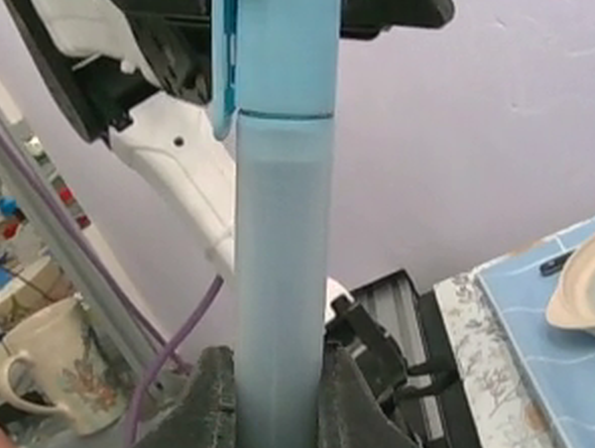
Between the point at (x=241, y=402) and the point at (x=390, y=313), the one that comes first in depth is the point at (x=241, y=402).
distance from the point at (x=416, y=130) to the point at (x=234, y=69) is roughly 71 cm
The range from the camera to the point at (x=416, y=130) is 80 cm.
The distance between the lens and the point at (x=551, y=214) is 83 cm.
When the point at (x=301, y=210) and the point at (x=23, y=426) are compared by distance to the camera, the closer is the point at (x=301, y=210).
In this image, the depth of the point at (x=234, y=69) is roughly 11 cm.
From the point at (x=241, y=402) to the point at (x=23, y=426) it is 98 cm.
